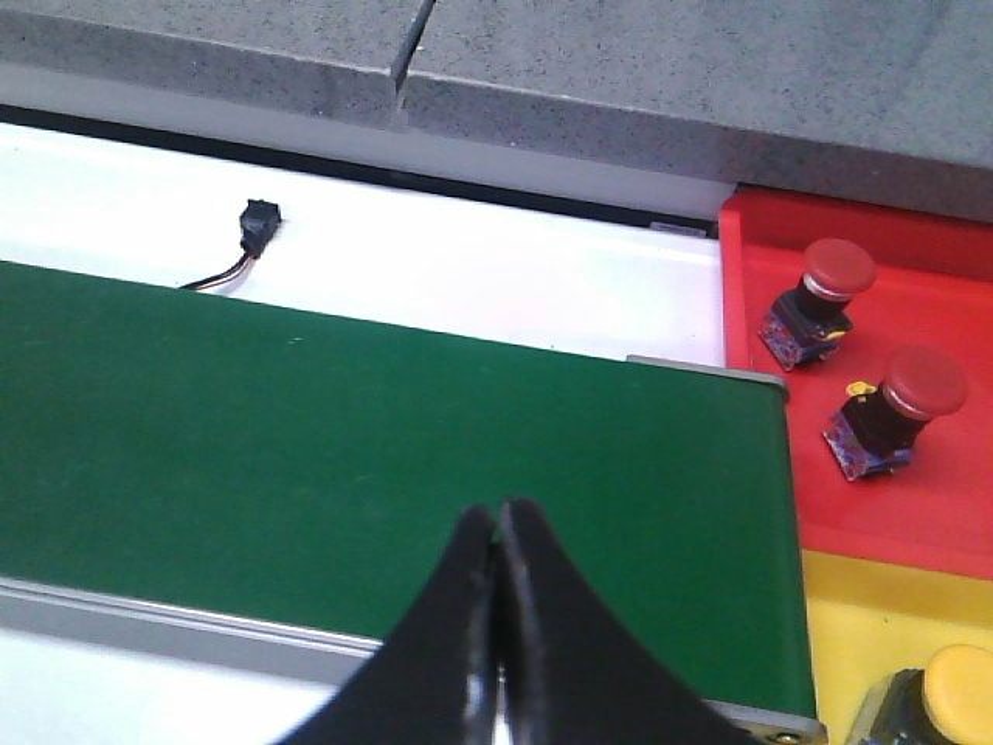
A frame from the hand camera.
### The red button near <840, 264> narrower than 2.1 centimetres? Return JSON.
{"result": false}

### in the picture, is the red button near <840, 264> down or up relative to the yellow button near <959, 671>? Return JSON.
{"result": "up"}

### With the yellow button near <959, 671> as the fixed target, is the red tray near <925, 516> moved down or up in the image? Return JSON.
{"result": "down"}

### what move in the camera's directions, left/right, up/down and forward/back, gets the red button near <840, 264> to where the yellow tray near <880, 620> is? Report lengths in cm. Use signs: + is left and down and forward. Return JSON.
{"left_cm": -0.2, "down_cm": 17.3, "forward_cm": -3.6}

